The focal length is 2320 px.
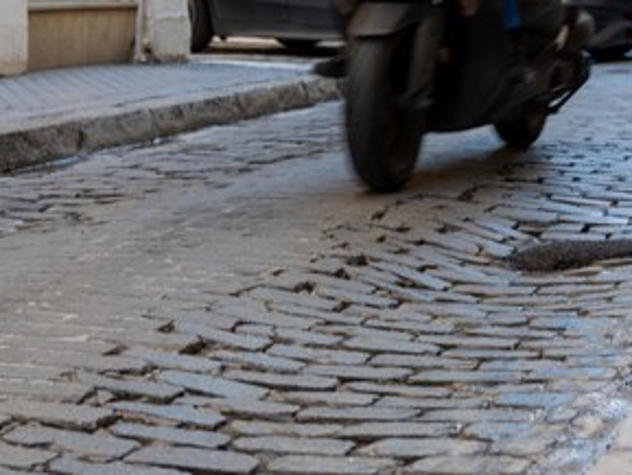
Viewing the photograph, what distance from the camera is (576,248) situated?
7541 millimetres

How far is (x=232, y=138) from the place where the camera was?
1180 cm

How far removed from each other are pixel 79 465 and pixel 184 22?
12.4m

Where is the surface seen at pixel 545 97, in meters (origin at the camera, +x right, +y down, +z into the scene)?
(0.96, -0.59, 9.78)

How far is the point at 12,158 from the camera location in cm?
1057

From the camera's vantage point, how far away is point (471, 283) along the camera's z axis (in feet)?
22.9

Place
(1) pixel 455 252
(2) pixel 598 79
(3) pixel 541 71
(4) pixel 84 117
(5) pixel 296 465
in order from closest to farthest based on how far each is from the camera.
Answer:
(5) pixel 296 465 < (1) pixel 455 252 < (3) pixel 541 71 < (4) pixel 84 117 < (2) pixel 598 79

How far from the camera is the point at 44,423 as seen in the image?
493 centimetres

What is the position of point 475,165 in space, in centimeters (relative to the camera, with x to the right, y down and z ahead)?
(67, -30, 980)

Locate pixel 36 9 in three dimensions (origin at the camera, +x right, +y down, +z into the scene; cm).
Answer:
(-184, -150, 1515)

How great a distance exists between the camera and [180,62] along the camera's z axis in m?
16.5

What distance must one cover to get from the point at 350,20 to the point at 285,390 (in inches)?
129

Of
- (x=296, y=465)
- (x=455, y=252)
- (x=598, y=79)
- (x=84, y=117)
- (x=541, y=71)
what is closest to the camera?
(x=296, y=465)

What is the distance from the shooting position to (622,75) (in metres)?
16.0

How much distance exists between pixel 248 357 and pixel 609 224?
106 inches

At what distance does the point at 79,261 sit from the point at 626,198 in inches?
100

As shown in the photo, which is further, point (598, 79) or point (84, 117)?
point (598, 79)

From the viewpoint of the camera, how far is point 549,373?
560cm

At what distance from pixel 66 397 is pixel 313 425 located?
1.89 ft

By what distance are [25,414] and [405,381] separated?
0.99 m

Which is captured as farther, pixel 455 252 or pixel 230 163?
pixel 230 163

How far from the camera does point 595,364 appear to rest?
5695 millimetres
